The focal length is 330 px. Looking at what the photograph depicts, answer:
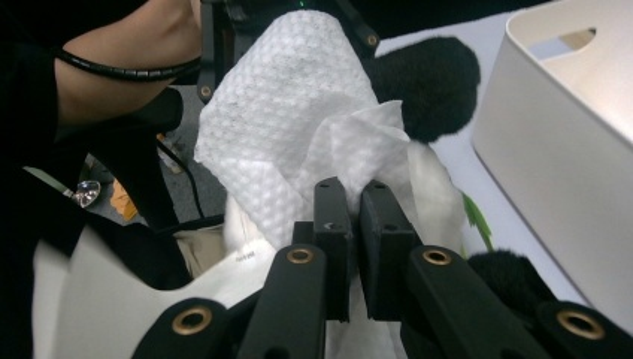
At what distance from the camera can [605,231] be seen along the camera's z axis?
232mm

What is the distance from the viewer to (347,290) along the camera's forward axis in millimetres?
79

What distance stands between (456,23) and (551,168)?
41.6 centimetres

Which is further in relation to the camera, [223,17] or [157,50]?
[157,50]

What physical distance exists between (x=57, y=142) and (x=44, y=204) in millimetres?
102

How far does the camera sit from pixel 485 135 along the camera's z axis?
0.34 m

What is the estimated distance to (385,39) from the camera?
577mm

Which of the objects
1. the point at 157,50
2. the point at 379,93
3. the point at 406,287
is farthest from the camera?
the point at 157,50

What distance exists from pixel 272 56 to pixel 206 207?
3.957ft

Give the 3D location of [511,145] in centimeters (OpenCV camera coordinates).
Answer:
(18.6, -3.2, 30.8)

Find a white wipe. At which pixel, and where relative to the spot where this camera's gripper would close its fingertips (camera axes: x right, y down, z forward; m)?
(299, 126), offset (-0.015, -0.025, -0.002)

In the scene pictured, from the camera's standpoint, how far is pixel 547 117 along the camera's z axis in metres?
0.25

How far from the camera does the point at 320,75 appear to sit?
106 mm

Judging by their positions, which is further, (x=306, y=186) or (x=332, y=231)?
(x=306, y=186)

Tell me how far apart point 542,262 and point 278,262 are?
325 millimetres

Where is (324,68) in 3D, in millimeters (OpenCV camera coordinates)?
(3, -36, 106)

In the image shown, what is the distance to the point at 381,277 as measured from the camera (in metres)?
0.08

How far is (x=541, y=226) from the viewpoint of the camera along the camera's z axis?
299 mm
